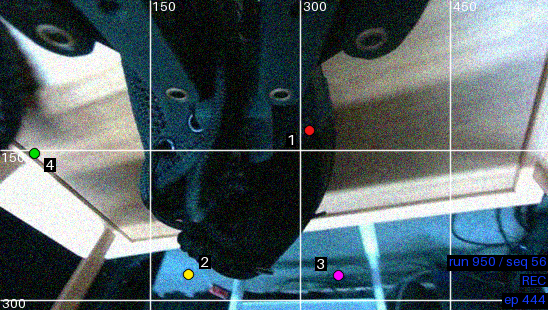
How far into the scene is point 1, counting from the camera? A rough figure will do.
13 centimeters

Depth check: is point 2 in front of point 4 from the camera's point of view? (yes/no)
no

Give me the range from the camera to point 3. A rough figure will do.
168 centimeters

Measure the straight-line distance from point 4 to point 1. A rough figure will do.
29 centimeters

